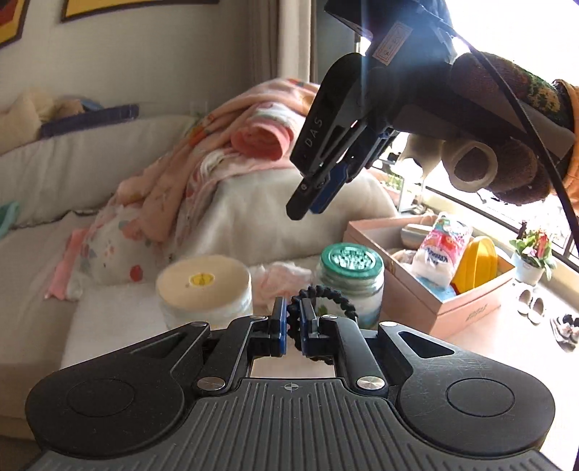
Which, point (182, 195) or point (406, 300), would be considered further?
point (182, 195)

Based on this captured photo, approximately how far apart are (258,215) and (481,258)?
0.305m

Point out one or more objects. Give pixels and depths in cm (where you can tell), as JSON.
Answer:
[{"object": "green-lidded glass jar", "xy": [350, 279]}, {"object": "crumpled pink lace cloth", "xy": [280, 280]}, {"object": "black braided elastic hair band", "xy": [327, 294]}, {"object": "cream-lidded round tub", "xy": [204, 286], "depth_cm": 18.2}]

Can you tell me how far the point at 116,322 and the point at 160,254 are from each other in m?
0.159

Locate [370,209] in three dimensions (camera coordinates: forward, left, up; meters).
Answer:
(0.399, -0.122, 0.044)

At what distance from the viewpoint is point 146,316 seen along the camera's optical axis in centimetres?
27.1

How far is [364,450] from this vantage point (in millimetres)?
40

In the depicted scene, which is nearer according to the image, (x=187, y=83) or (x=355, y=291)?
(x=355, y=291)

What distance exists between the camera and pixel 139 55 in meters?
0.749

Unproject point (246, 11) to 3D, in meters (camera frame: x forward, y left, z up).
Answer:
(0.826, 0.182, 0.956)

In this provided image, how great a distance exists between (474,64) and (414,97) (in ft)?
0.126

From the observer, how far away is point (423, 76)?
0.103 metres

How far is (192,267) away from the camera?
7.92 inches

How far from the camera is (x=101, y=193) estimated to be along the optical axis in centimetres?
69.6

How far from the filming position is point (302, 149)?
15.3 cm

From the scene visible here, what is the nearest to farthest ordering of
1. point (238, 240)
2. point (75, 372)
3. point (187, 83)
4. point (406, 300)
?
point (75, 372) → point (406, 300) → point (238, 240) → point (187, 83)

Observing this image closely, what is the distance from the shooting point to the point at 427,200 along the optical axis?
6.861 ft

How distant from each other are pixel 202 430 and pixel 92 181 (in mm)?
898
